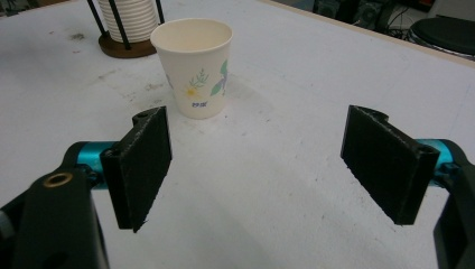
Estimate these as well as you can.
1. How far from the camera would you say the round brown holder located at 142,48 is? (in centimetres) A rough figure will do. Digits only.
35
2. How far from the camera would you say the cup located at 191,42 is? (in centimetres) A rough figure will do. Digits only.
25
3. open gripper how much for the cup located at 191,42? (in centimetres) A rough figure will do. Digits only.
6
4. The length of the cup located at 191,42 is what? (in centimetres) A rough figure will do. Digits only.
10
